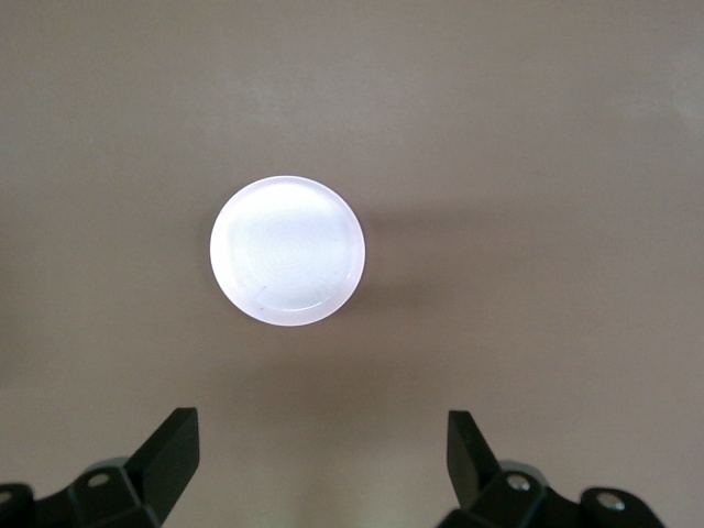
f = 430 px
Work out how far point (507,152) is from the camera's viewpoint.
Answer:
51.6 cm or so.
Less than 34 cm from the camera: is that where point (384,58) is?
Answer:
Nope
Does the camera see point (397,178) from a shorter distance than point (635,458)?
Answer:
Yep
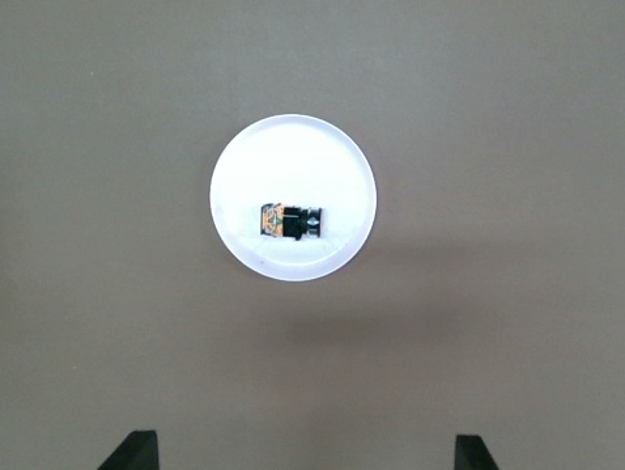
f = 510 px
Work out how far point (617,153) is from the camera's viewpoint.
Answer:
55.9 cm or so.
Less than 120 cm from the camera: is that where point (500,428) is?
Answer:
Yep
